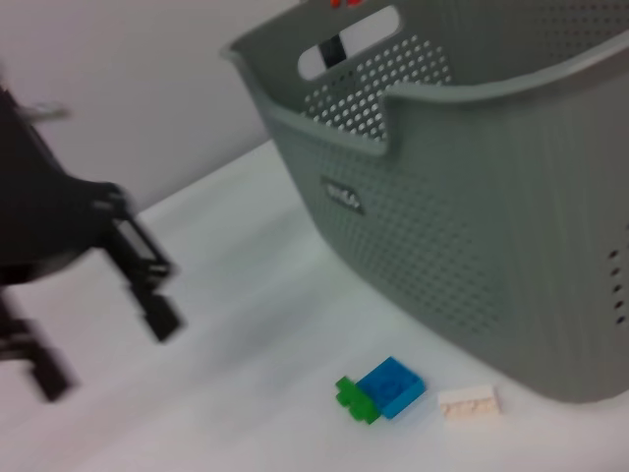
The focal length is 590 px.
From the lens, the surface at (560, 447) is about 30.5 centimetres away.
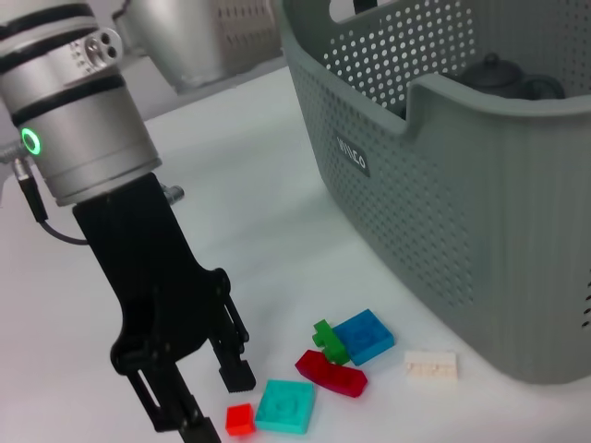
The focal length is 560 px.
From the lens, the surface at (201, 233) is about 53.8 centimetres away.
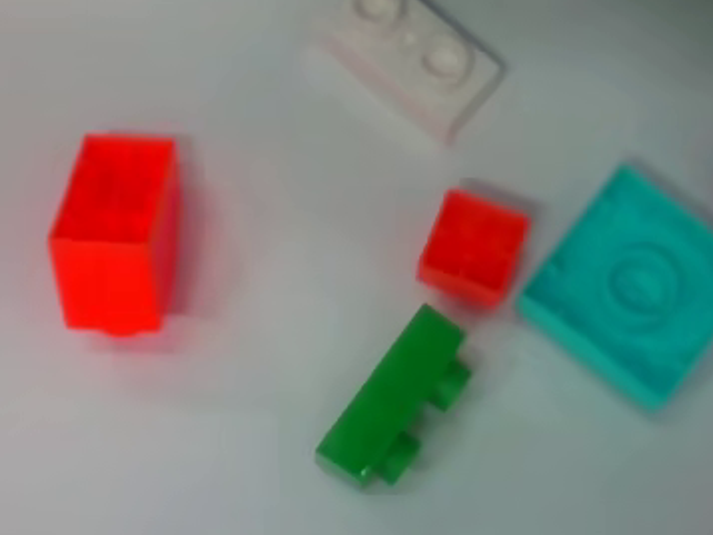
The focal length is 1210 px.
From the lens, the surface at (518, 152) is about 22.3 centimetres away.
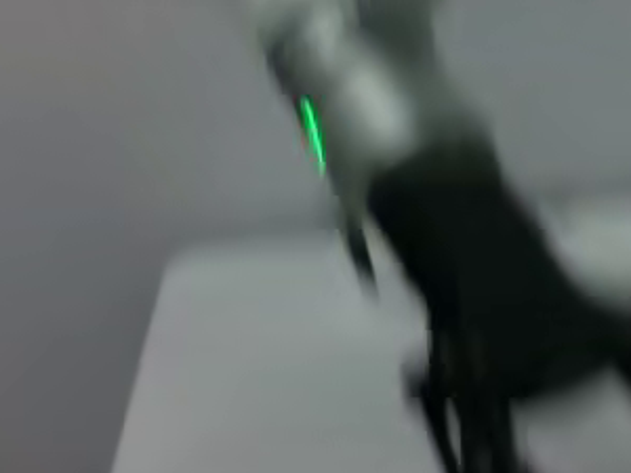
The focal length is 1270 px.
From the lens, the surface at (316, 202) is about 79.4 centimetres away.
